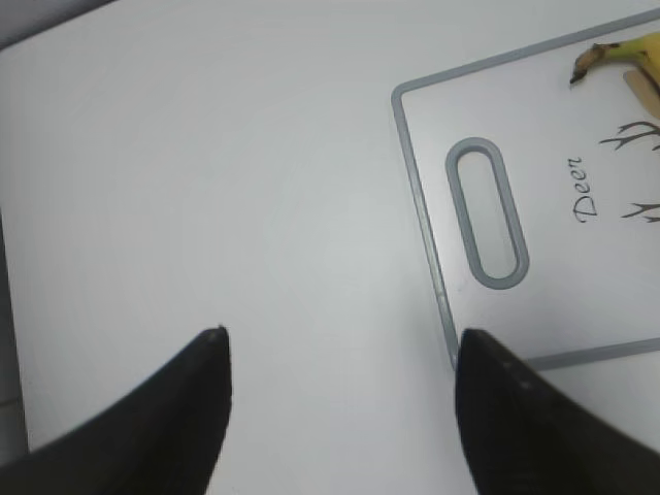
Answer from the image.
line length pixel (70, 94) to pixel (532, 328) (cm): 45.2
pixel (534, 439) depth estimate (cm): 7.7
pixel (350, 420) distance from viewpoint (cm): 38.1
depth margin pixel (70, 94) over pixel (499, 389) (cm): 39.0
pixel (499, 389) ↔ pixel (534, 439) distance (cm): 1.5
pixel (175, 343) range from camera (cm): 42.3
